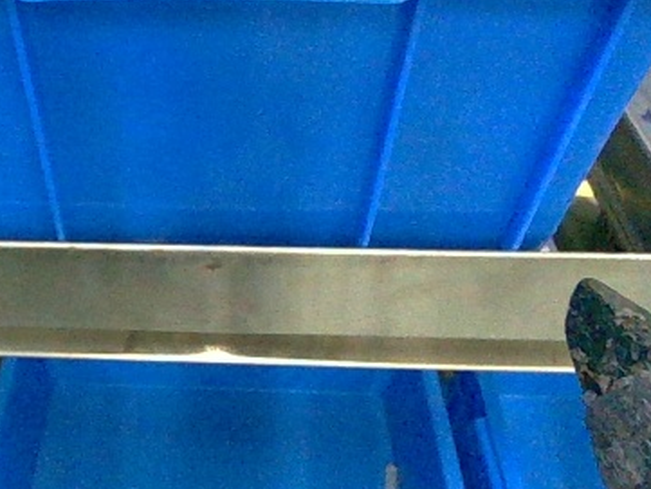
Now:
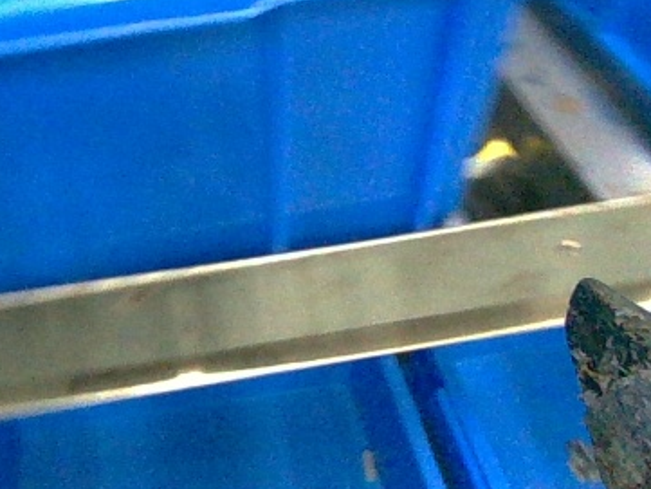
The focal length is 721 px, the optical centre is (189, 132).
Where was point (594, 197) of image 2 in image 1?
out of view
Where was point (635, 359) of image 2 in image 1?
on the gripper
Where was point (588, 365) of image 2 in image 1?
on the gripper
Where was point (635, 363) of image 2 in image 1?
on the gripper
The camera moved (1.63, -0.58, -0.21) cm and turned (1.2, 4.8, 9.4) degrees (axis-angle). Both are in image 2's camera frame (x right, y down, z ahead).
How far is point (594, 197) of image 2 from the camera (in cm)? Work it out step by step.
In image 1: out of view, so can't triangulate
Depth ≈ 34.8 cm
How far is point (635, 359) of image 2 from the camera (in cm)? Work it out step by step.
In image 1: it moves with the camera, so can't triangulate
Depth ≈ 8.4 cm
